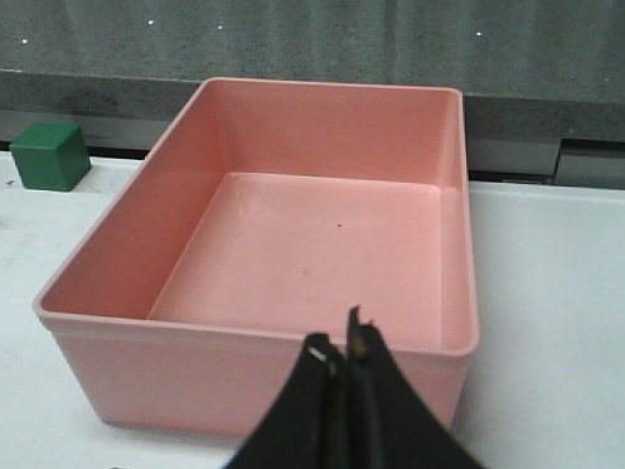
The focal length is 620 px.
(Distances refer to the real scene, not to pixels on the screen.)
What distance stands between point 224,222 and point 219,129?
96mm

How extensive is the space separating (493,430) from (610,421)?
7.5cm

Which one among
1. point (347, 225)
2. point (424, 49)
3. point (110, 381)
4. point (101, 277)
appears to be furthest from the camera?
point (424, 49)

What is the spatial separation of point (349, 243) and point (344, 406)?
435mm

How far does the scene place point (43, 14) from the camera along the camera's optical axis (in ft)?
2.49

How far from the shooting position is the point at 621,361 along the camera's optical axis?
16.81 inches

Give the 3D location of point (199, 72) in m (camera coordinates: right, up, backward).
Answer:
(-0.111, 0.160, -0.612)

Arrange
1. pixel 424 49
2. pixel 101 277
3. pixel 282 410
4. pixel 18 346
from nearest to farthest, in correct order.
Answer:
pixel 282 410 → pixel 101 277 → pixel 18 346 → pixel 424 49

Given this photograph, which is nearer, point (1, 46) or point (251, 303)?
point (251, 303)

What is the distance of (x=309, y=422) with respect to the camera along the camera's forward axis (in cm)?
8.3

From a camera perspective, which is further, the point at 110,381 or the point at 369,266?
the point at 369,266

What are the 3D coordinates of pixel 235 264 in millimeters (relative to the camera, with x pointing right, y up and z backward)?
(-64, -24, -514)

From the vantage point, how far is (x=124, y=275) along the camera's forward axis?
1.414ft

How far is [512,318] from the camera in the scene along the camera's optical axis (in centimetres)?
46.3

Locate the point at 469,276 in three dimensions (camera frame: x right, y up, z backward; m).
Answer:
(0.088, -0.024, -0.346)

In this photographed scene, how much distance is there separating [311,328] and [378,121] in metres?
0.21

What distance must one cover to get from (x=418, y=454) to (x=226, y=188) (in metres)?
0.54

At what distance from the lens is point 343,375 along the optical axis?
0.10 meters

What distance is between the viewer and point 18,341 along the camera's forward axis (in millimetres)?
463

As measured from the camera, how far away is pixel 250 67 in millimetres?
619

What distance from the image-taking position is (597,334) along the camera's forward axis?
0.45m

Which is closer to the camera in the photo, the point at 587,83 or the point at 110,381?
the point at 110,381

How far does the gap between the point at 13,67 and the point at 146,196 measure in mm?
285
